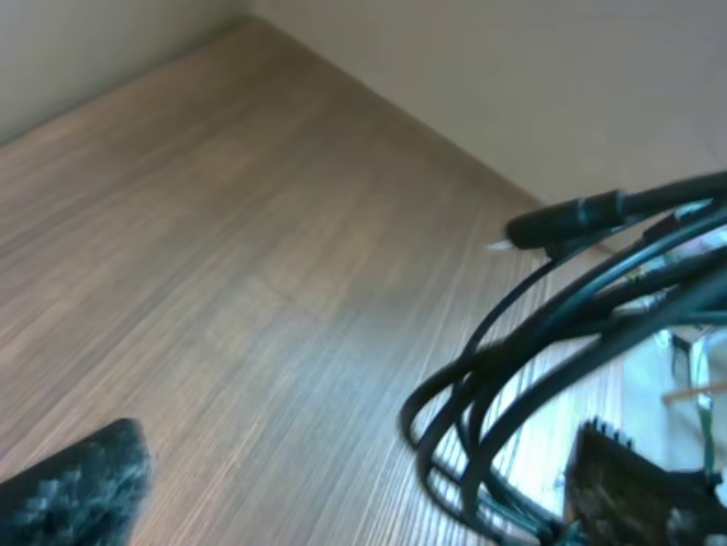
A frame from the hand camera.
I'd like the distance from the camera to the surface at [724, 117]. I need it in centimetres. 69.8 cm
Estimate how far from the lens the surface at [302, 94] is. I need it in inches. 30.4 in
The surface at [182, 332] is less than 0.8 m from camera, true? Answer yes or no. yes
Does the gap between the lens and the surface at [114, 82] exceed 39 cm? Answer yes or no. yes
